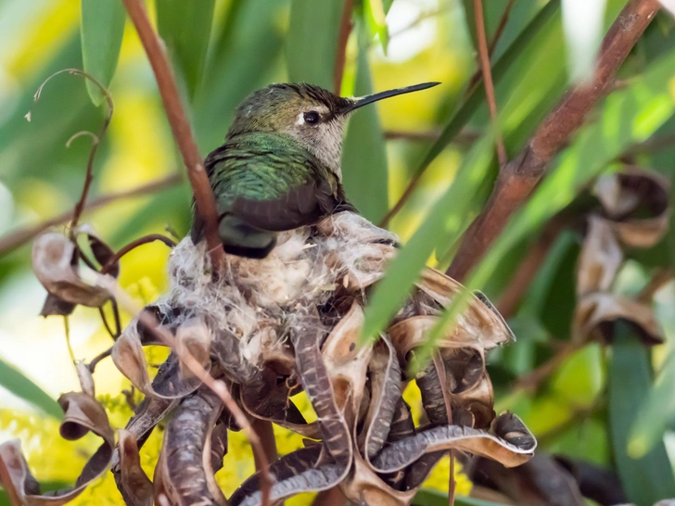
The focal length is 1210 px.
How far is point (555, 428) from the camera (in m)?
0.295
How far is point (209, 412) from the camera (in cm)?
18.8
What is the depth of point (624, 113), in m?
0.169
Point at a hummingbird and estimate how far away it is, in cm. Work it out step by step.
Position in the image: (282, 164)
Endpoints: (197, 242), (425, 82)
Apparent span = √((425 - 197)² + (242 - 82)²) = 279 px
Physical span ≈ 5.6 cm
Distance = focal length · physical span / apparent span = 1210 · 5.6 / 279 = 24.3 cm
